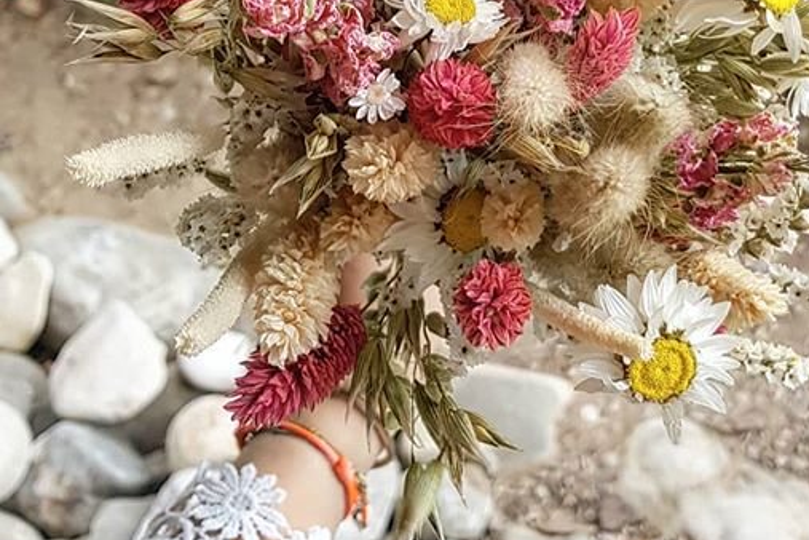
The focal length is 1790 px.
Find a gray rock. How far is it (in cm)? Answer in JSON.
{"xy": [115, 273], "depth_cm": 108.2}
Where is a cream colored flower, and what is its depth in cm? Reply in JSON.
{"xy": [390, 163], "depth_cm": 55.4}
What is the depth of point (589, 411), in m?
1.061
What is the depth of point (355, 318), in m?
0.605
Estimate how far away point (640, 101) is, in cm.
57.1
